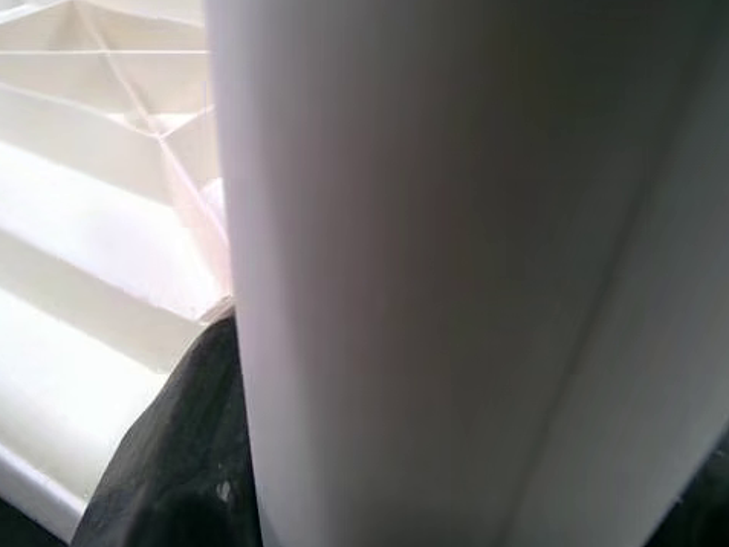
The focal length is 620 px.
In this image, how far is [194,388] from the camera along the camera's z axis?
0.065 meters

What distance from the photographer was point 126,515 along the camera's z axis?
0.186ft

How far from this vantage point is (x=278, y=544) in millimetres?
64

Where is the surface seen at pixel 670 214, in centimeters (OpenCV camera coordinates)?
(2.4, -0.5, 4.9)

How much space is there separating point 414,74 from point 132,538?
0.046 meters

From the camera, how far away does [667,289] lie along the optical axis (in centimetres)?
5.2

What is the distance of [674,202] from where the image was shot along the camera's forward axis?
0.048 meters

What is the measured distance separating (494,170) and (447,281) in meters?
0.010

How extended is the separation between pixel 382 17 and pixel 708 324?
3.9 centimetres

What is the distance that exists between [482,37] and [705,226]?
0.078 ft

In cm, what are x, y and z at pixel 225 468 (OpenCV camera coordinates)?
(-1.3, 1.9, 6.0)

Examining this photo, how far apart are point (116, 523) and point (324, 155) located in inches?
1.51

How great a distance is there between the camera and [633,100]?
1.73 inches

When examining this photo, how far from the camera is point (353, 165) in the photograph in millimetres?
49

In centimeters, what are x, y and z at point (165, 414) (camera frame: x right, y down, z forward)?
(-2.0, 1.4, 6.4)

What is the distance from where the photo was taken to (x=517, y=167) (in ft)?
0.153

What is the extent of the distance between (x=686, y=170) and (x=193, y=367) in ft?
0.168

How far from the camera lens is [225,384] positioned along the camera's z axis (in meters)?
0.066
